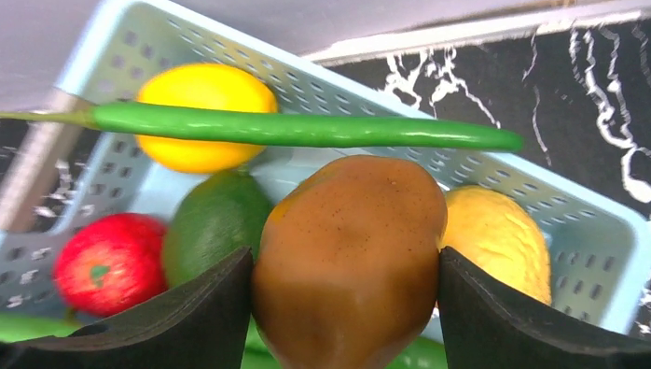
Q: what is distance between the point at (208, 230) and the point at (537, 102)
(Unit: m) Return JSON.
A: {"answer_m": 0.224}
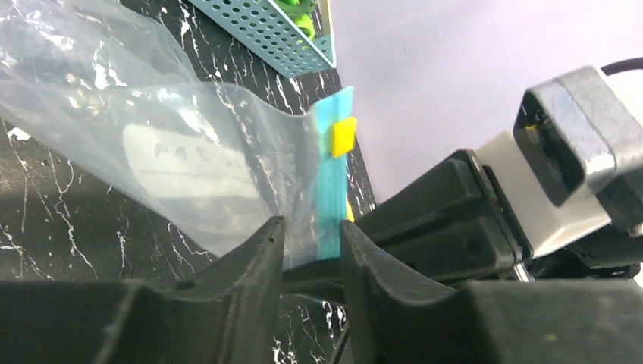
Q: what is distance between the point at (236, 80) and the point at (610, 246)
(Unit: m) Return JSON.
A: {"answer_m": 0.392}
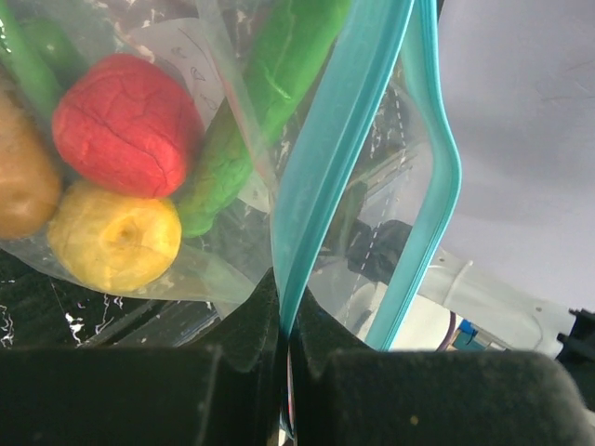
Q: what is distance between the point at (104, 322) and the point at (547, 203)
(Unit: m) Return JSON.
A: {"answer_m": 0.686}
